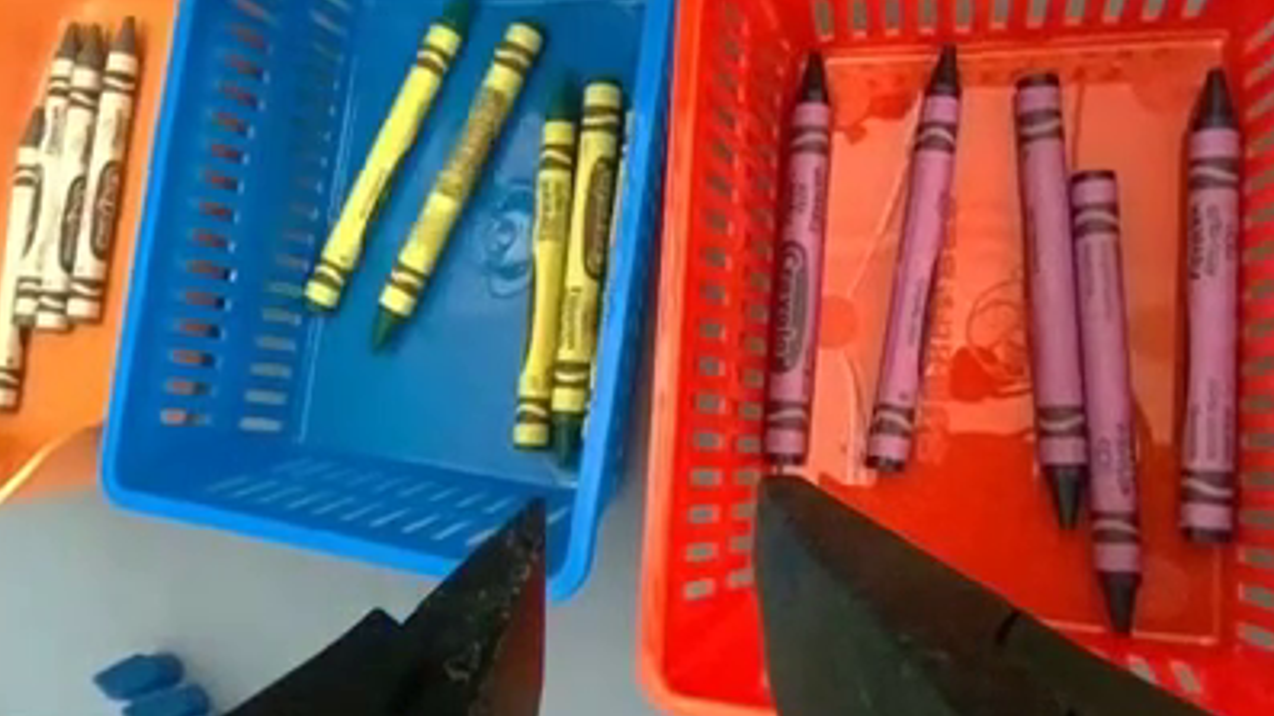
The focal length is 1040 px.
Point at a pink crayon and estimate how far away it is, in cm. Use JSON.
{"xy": [1214, 126], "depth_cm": 19.8}
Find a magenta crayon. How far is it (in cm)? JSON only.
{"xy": [929, 181], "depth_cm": 21.6}
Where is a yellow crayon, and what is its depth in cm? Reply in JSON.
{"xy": [450, 27], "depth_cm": 26.2}
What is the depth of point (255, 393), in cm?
25.9
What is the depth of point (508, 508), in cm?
23.6
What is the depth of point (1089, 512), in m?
0.202
